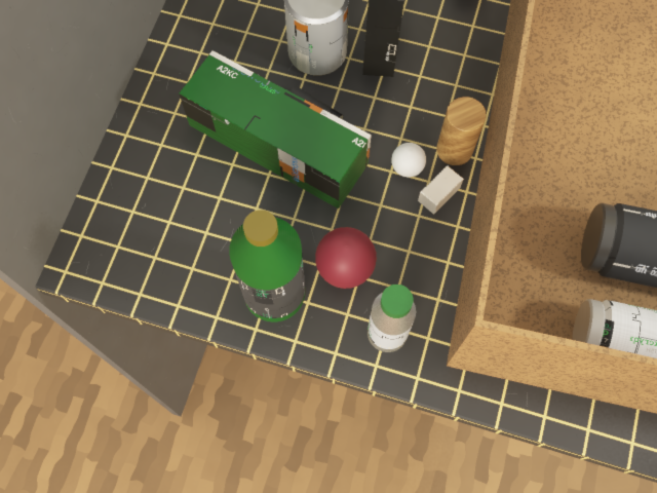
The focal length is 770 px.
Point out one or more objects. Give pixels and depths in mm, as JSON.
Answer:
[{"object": "can", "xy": [316, 34], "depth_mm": 874}, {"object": "box", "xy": [276, 128], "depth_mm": 847}, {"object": "cylinder", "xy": [461, 130], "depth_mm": 837}]

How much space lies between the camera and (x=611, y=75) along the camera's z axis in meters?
0.953

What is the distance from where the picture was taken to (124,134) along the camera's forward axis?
0.928 metres

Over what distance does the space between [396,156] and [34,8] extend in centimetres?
41.0

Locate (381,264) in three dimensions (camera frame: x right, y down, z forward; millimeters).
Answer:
(60, 20, 869)

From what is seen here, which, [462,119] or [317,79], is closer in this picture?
[462,119]

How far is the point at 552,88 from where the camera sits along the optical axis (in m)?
0.947

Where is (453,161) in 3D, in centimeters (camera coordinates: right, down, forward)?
(14.7, -10.0, 90.4)

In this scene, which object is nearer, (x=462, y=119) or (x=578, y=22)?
(x=462, y=119)

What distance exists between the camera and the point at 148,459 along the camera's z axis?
1.706 meters

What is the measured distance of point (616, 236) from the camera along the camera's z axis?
2.618ft

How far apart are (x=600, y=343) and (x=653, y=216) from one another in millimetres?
147

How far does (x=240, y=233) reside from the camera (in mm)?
712

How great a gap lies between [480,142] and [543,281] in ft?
0.610

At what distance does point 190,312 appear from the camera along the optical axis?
84.8 centimetres

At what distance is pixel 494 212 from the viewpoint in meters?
0.707

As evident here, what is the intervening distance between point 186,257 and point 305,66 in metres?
0.277
